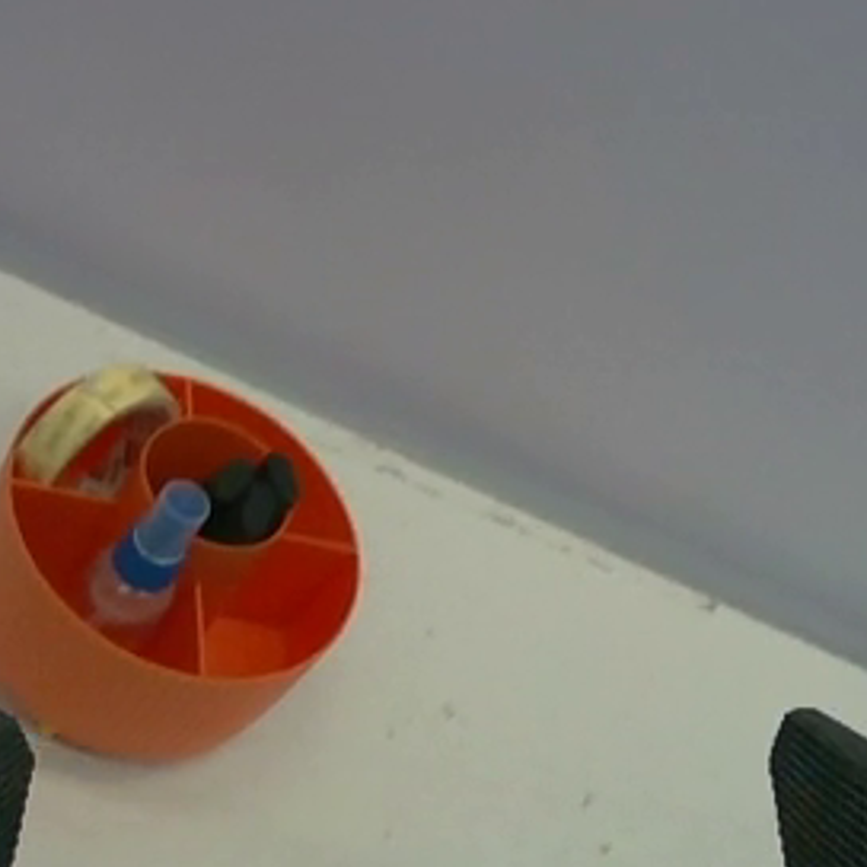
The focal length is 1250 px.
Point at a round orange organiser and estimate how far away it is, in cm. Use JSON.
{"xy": [33, 556], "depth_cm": 47.4}
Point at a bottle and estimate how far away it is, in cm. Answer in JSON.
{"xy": [132, 578], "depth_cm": 43.0}
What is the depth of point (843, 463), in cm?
74.8
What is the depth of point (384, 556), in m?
0.672
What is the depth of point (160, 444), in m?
0.481
